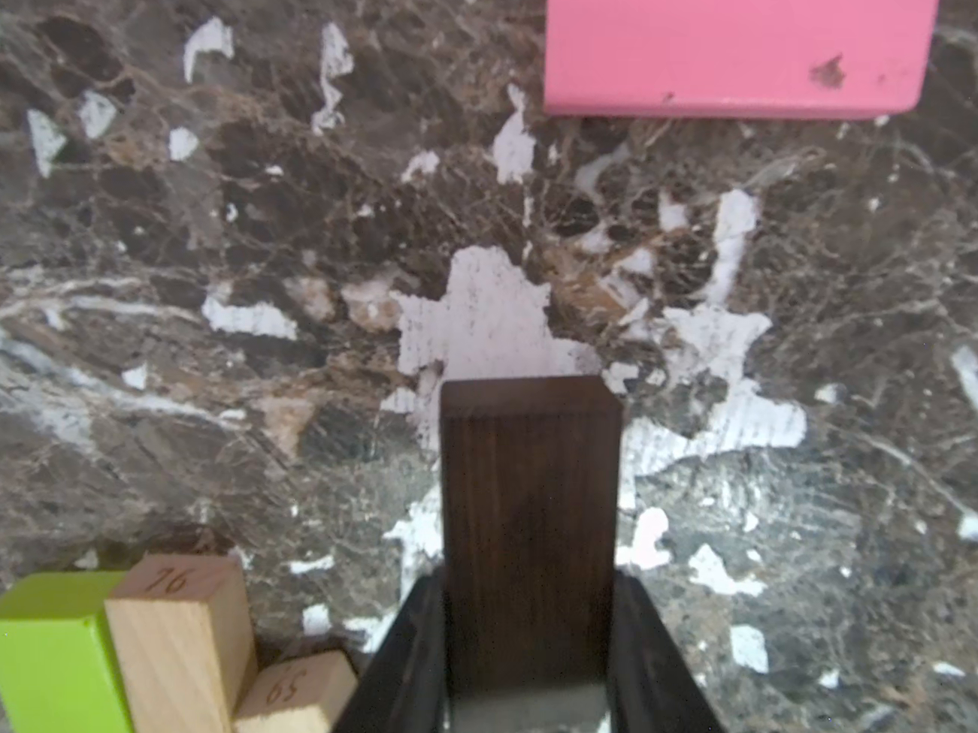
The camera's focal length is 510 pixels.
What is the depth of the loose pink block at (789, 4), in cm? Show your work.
True size ~ 6.0 cm
Opposite edges: (547, 3), (938, 5)
Size in the image = sqrt((938 - 547)**2 + (5 - 3)**2) = 391 px
Depth = focal length * true size / size in the image = 510 * 6.0 / 391 = 7.8 cm
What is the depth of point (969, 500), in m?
0.12
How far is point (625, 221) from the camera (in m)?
0.10
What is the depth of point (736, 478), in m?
0.12
